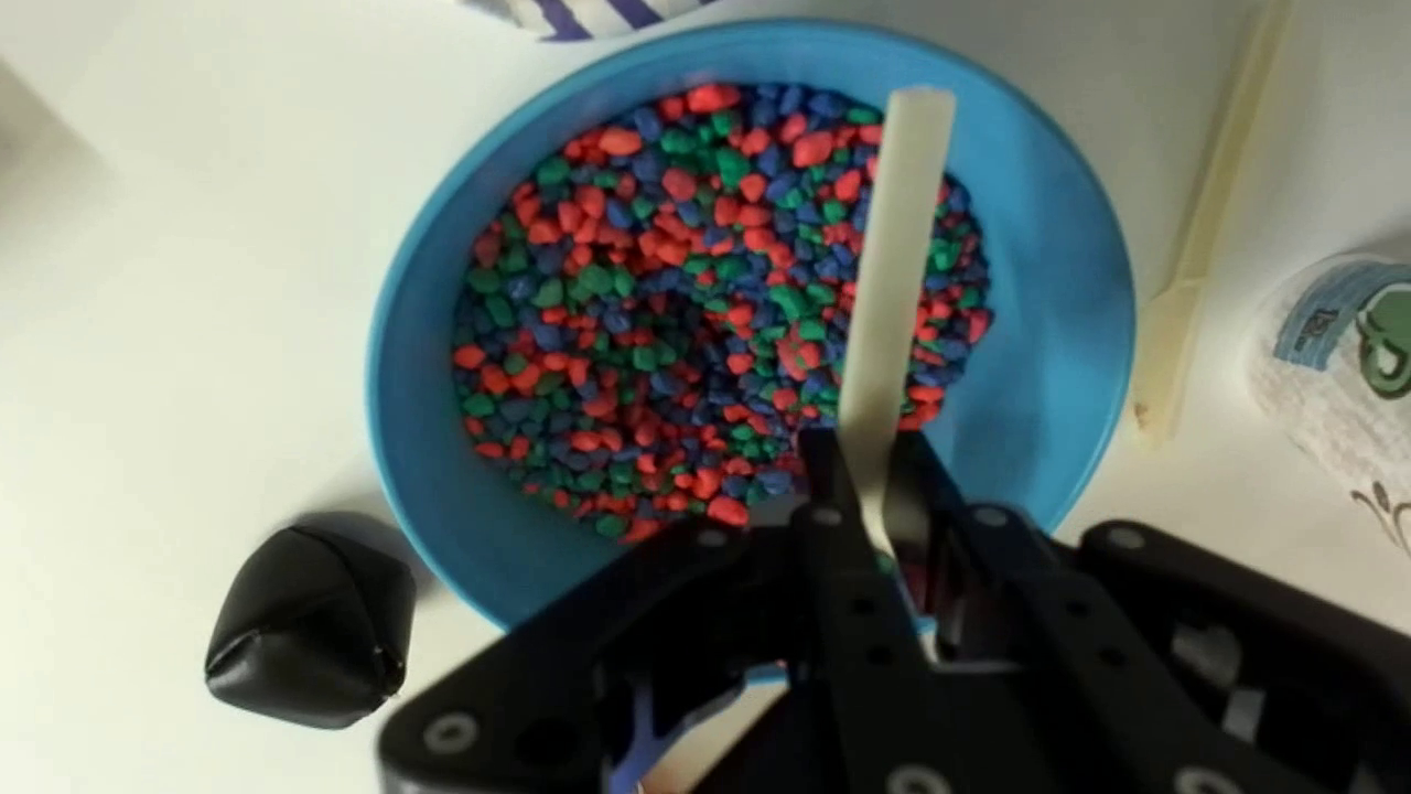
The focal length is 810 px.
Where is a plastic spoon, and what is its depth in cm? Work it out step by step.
Location: (891, 287)
Endpoints: (853, 313), (915, 322)
Size in pixels = √((915 − 853)² + (322 − 313)²) = 63 px
Real size ≈ 1.2 cm
Distance from the camera = focal length × real size ÷ size in pixels = 810 × 1.2 ÷ 63 = 15.4 cm
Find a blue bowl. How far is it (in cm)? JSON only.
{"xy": [1046, 287], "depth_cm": 19.8}
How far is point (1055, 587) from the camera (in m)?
0.102
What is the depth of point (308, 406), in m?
0.242
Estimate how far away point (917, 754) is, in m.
0.072
